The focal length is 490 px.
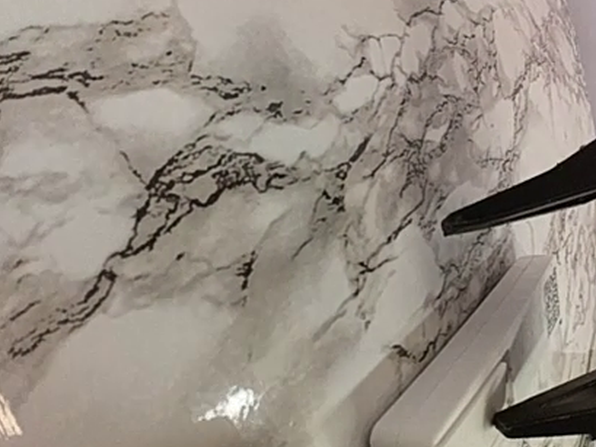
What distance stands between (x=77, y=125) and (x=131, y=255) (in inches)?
0.90

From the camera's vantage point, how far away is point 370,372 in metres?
0.126

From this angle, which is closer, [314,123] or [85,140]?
[85,140]

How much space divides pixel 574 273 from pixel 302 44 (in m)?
0.340

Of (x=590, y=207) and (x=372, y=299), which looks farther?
(x=590, y=207)

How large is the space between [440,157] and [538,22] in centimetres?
26.4

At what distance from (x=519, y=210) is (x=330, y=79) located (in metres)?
0.069

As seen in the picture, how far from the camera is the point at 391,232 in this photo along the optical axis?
0.459ft

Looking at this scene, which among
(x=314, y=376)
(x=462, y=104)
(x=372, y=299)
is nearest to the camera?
(x=314, y=376)

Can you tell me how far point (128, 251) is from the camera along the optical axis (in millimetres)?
78

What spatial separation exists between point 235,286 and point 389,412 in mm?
61

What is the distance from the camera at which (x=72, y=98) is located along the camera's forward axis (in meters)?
0.072

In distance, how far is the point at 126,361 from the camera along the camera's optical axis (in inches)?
2.98

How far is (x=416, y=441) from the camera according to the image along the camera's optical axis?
11.1cm

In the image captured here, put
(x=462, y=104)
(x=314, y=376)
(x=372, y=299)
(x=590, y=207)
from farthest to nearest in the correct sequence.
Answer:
1. (x=590, y=207)
2. (x=462, y=104)
3. (x=372, y=299)
4. (x=314, y=376)

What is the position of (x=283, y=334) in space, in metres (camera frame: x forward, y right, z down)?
(0.103, -0.003, 0.023)

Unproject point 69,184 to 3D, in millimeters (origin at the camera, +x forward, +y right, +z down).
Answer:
(71, -36, -6)

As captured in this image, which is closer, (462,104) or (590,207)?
(462,104)

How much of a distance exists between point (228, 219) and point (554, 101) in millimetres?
346

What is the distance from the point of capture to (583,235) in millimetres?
406

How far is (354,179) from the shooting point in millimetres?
128

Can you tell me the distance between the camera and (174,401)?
0.081 metres

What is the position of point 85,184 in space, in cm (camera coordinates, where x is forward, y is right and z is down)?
(7.3, -3.4, -0.6)
